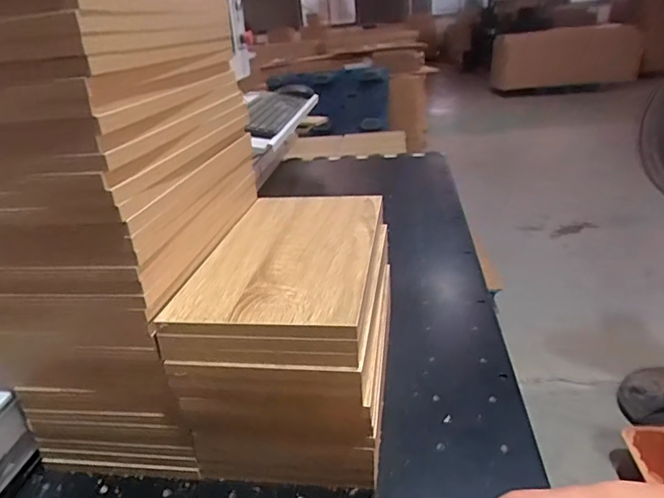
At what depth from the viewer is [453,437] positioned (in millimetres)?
603

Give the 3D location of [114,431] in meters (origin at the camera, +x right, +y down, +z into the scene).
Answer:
(-0.240, 0.202, 0.560)

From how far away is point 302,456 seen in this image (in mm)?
542

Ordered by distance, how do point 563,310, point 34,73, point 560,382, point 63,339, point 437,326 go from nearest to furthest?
point 34,73 < point 63,339 < point 437,326 < point 560,382 < point 563,310

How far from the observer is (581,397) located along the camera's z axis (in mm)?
1879

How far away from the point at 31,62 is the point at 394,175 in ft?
4.309

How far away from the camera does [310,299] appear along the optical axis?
0.503m

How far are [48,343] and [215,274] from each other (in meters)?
0.180

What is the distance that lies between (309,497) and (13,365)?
0.344 m

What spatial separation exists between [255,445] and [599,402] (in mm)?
1696

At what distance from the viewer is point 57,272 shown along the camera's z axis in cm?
47.7

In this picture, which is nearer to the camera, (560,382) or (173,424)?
(173,424)

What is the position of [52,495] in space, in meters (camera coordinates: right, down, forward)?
(-0.313, 0.277, 0.568)

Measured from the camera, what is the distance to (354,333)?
460 mm

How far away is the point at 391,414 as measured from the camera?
651mm

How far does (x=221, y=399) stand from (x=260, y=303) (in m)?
0.110

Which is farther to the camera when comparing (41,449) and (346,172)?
(346,172)

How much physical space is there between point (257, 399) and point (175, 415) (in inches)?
3.92

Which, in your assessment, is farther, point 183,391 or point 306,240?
point 306,240

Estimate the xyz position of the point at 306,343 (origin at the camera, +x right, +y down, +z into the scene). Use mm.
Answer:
(-24, 88, 471)

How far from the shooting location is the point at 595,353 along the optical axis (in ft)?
6.756

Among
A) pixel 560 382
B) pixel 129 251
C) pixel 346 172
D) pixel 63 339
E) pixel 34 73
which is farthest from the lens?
pixel 560 382

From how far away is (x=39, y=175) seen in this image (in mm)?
433
